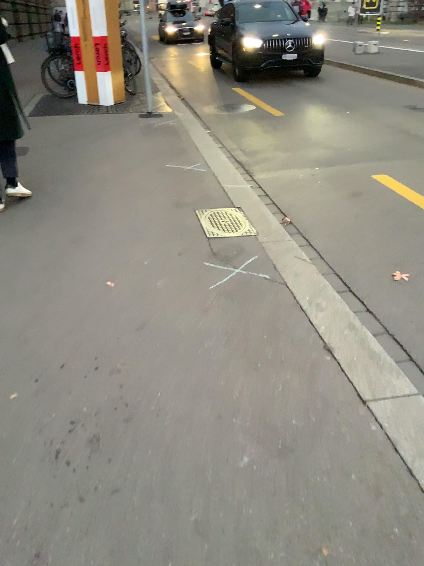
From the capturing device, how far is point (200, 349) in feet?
6.98

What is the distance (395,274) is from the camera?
2.84 meters

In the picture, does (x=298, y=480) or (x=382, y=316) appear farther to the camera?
(x=382, y=316)

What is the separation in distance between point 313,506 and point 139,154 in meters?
4.14

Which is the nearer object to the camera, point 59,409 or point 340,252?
point 59,409

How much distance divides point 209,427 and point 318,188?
10.0 feet

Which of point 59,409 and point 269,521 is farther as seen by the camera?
point 59,409

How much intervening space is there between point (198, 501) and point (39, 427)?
0.66 m

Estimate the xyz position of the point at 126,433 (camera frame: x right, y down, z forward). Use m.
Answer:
(-0.31, 0.57, 1.69)

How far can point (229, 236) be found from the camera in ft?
10.5

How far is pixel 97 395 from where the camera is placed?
1.86 meters

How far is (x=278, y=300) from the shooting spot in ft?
8.18

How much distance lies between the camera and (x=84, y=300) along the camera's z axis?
246 cm

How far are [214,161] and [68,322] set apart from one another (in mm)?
2978

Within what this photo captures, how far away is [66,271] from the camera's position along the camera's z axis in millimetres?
2732

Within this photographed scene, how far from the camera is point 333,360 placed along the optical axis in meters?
2.07

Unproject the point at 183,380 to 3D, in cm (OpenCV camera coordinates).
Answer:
(-12, 43, 195)

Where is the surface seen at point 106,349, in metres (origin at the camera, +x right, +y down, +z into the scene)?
(-0.48, 0.33, 2.12)

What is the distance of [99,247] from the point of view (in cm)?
302

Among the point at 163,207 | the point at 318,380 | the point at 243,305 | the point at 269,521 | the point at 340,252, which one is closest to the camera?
the point at 269,521

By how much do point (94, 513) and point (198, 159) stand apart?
393 centimetres

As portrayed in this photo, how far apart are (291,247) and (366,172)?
78.7 inches

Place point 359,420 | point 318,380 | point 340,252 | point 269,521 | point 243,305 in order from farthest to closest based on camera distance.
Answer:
point 340,252, point 243,305, point 318,380, point 359,420, point 269,521
